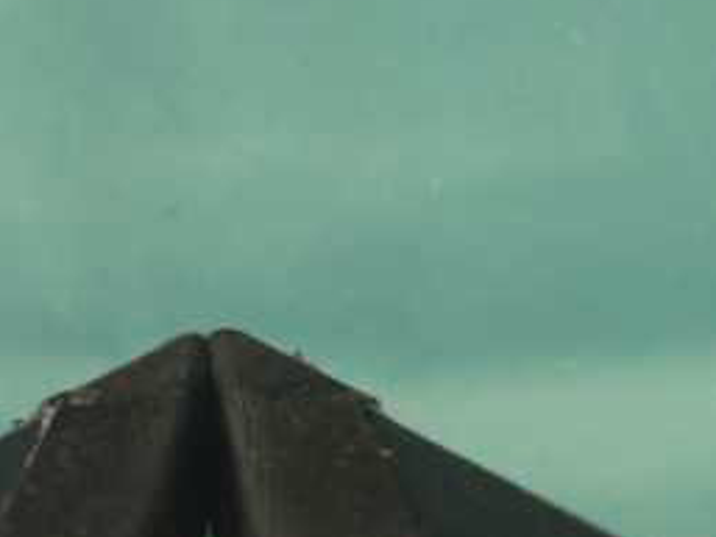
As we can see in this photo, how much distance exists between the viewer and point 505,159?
14.35 inches

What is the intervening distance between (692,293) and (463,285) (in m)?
0.046

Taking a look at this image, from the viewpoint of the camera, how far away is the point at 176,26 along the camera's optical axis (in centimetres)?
35.3

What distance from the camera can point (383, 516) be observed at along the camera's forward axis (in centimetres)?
10.1

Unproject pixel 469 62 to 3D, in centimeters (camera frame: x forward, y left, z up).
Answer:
(36.0, -2.2, 4.1)

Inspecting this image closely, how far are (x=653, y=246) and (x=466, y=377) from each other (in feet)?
0.150

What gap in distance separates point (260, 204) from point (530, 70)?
0.059 metres

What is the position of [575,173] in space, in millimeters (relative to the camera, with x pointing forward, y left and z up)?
(366, -43, 19)

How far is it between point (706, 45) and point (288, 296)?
0.096 m

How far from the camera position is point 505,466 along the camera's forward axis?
37.6cm

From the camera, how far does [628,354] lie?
1.227ft

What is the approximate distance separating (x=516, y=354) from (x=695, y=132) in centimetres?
5.7

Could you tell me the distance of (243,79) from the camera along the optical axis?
356 millimetres

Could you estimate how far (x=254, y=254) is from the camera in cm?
36.3

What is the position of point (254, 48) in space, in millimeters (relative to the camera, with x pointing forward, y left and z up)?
(356, 20, 43)

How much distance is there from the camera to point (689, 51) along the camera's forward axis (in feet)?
1.195

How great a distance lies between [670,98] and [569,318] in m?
0.048

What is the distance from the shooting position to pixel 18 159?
355mm
